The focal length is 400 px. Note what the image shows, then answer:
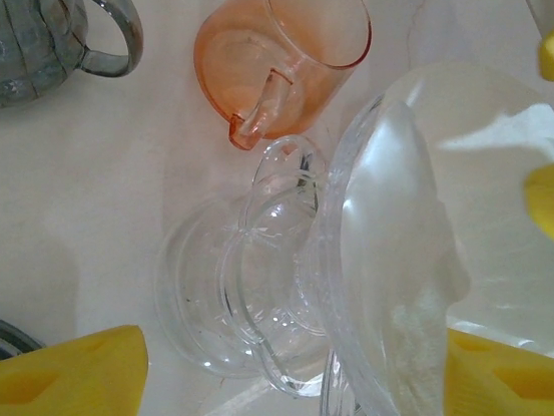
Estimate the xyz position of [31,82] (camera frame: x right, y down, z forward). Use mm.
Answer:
(-124, -63, 195)

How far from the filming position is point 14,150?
0.679 ft

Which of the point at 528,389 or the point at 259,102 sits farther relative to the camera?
the point at 259,102

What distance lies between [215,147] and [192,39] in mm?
82

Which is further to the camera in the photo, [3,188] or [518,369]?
[3,188]

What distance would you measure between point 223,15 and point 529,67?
1.503 feet

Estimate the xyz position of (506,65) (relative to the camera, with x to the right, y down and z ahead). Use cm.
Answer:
(28.5, -17.7, 48.4)

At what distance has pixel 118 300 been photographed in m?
0.22

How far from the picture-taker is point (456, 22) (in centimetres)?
45.0

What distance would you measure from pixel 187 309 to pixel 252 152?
11.4 cm

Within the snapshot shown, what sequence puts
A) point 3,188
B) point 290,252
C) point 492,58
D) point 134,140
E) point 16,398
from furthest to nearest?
point 492,58 > point 290,252 > point 134,140 > point 3,188 > point 16,398

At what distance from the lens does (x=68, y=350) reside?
7.8cm

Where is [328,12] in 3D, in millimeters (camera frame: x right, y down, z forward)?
(34, -131, 261)

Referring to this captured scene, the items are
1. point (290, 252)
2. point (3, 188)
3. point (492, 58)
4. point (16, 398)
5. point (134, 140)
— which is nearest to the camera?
point (16, 398)

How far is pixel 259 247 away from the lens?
25.9 cm

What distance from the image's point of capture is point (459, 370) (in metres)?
0.07

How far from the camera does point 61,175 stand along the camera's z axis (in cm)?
21.6

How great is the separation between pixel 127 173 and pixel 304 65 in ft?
0.40

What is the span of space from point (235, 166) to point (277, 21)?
10.1 centimetres

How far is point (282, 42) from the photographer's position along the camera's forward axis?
0.676ft

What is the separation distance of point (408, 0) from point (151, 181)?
34.5cm

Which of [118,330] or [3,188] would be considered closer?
[118,330]

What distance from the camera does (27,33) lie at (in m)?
0.17
